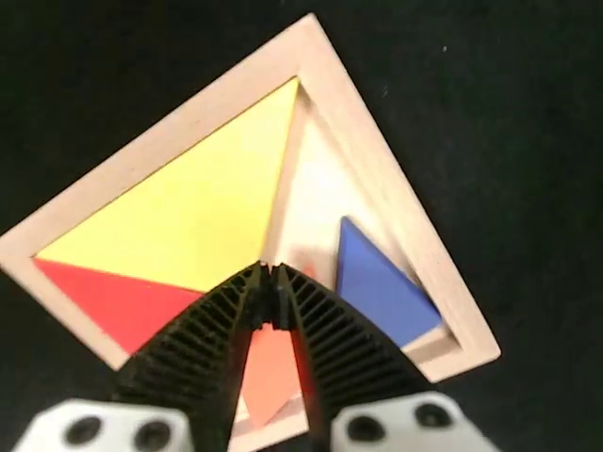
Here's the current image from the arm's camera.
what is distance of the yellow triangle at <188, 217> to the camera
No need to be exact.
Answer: 0.13 m
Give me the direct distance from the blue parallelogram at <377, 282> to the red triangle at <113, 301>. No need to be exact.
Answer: 0.09 m
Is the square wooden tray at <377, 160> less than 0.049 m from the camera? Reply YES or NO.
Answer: NO
